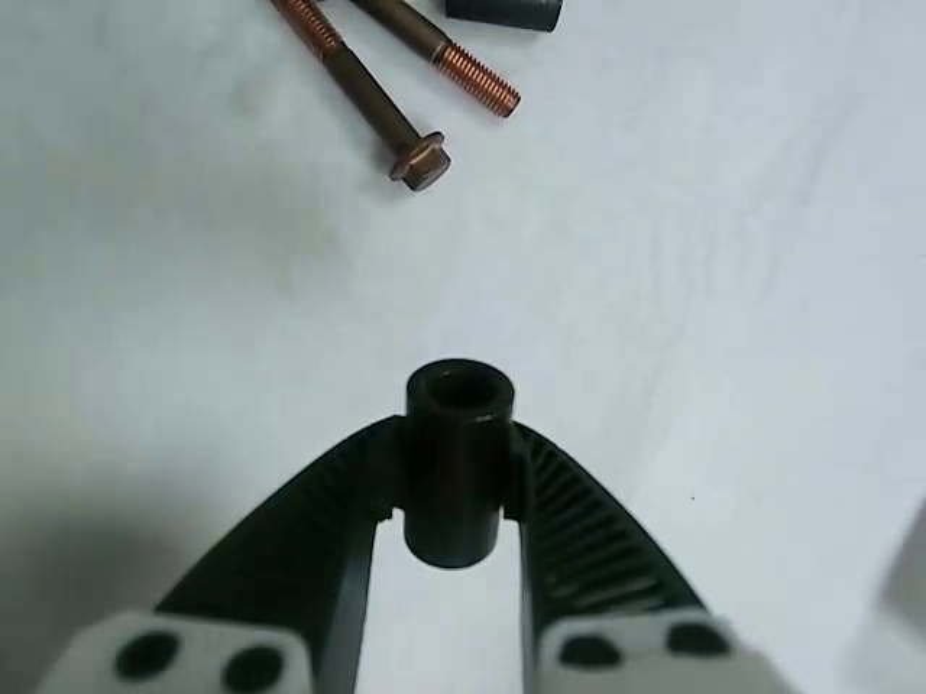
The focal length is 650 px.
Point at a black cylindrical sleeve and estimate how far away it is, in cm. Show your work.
Location: (459, 479)
Edge pixels: (452, 569), (460, 359)
Apparent size = sqrt((460 - 452)^2 + (569 - 359)^2) = 210 px
Physical size: about 4.3 cm
Distance = focal length * physical size / apparent size = 650 * 4.3 / 210 = 13.3 cm
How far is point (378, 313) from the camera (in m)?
0.208
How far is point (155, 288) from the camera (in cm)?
19.8
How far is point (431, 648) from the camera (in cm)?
21.7
